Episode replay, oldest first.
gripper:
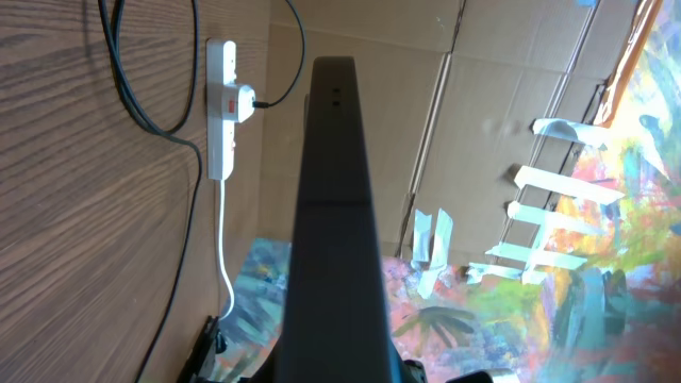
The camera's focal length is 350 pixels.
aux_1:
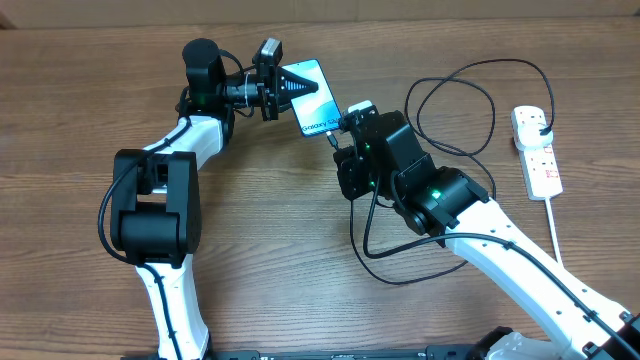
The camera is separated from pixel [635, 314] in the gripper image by 1222 millimetres.
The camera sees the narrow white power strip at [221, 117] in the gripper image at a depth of 497 millimetres.
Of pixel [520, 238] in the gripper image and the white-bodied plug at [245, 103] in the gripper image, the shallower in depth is the white-bodied plug at [245, 103] in the gripper image.
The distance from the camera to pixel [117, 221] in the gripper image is 315 millimetres.
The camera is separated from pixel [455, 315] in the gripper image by 1232 millimetres.
